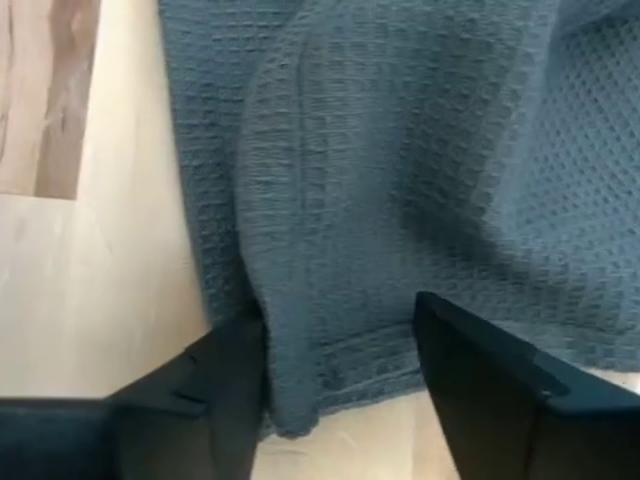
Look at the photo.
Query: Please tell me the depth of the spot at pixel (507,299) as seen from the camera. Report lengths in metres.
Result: 0.111 m
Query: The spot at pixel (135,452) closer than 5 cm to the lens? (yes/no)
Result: yes
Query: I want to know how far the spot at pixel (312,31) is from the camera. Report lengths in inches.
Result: 3.8 in
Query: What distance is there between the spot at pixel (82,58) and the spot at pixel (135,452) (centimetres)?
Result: 9.8 cm
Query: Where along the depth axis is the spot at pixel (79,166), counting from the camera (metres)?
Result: 0.097 m
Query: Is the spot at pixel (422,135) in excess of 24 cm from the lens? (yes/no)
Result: no
